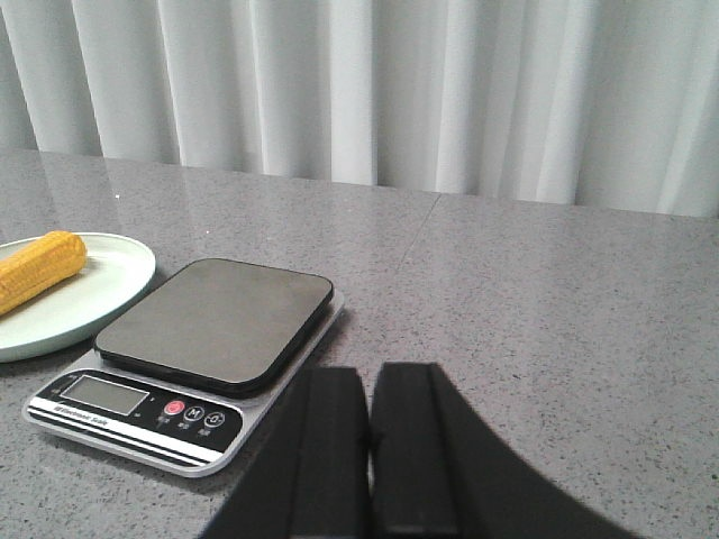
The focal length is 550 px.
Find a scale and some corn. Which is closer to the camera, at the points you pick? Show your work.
Scale: pixel (173, 387), depth ≈ 36.4 cm
Corn: pixel (56, 255), depth ≈ 50.4 cm
Depths: 36.4 < 50.4
Answer: scale
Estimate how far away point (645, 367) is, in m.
0.41
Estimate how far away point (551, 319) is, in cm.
46.8
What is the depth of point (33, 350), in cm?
40.8
